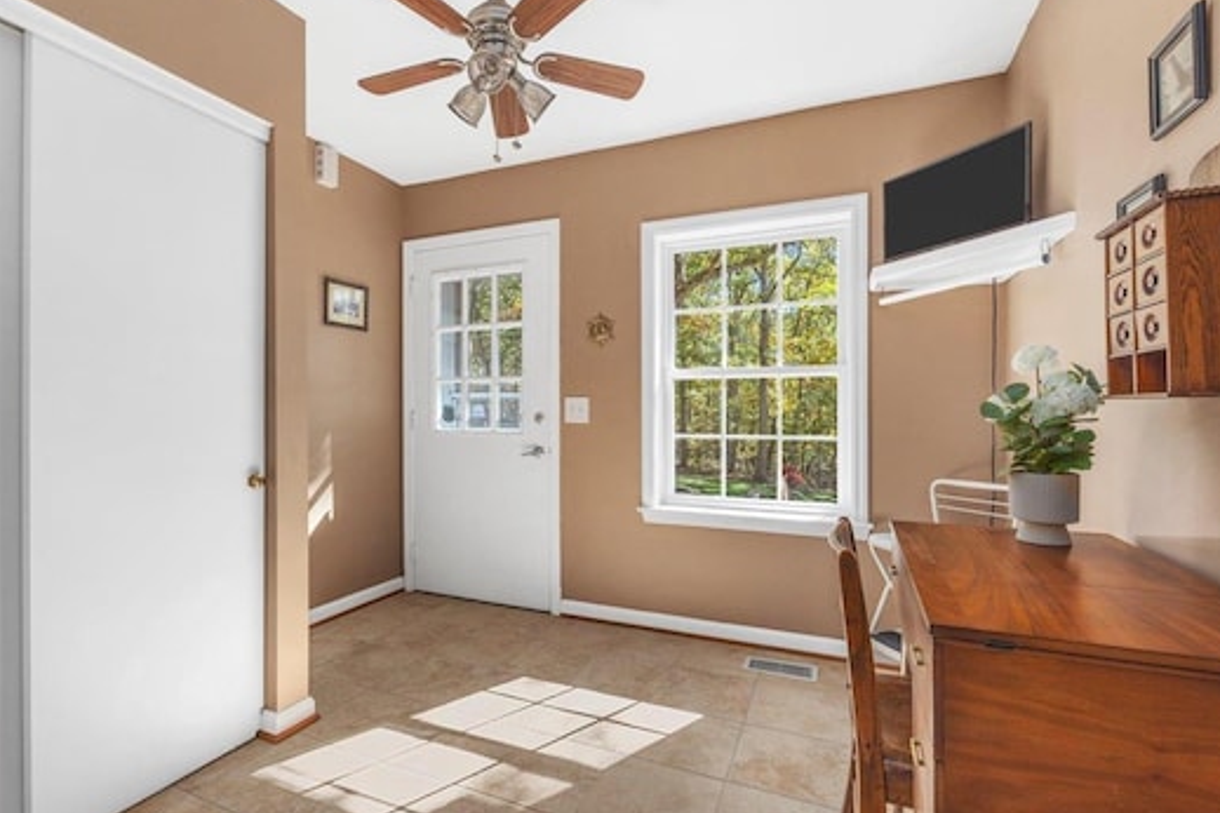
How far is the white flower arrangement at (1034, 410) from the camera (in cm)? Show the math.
Edge pixels: (1042, 345), (1042, 474)
Physical size: about 29.5 cm
Size in the image = 474 - 345 = 129 px
Focal length: about 620 px
Distance from the camera = focal length * physical size / size in the image = 620 * 29.5 / 129 = 141.8 cm
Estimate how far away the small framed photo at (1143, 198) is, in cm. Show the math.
Edge pixels: (1114, 211), (1167, 179)
Physical size: about 14.9 cm
Size in the image = sqrt((1167 - 1114)^2 + (211 - 179)^2) = 62 px
Distance from the camera = focal length * physical size / size in the image = 620 * 14.9 / 62 = 149.0 cm
